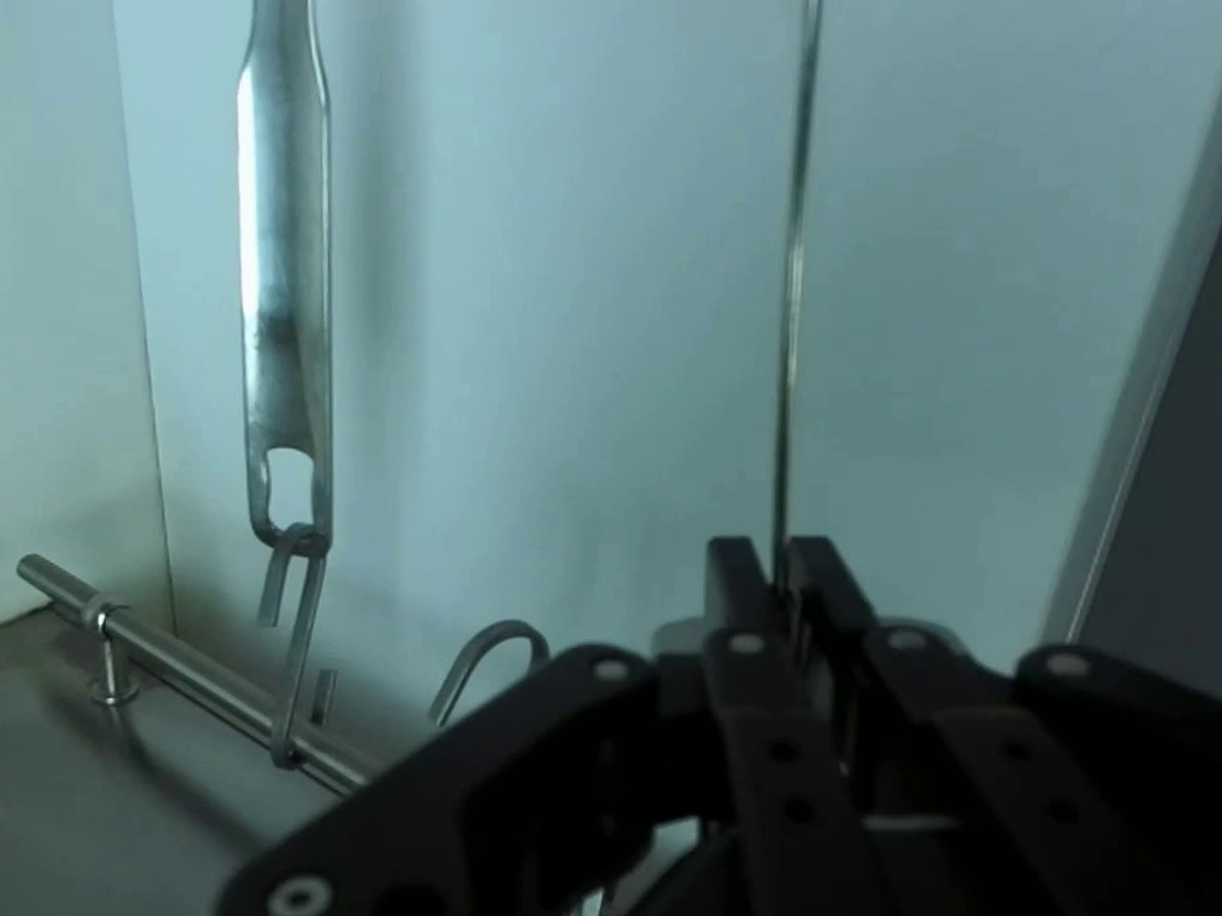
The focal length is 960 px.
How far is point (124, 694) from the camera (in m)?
0.333
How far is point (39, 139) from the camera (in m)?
0.323
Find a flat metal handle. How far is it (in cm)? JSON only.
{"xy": [282, 263], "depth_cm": 21.3}
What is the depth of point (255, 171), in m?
0.207
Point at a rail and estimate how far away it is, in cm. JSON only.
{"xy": [198, 674], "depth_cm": 30.0}
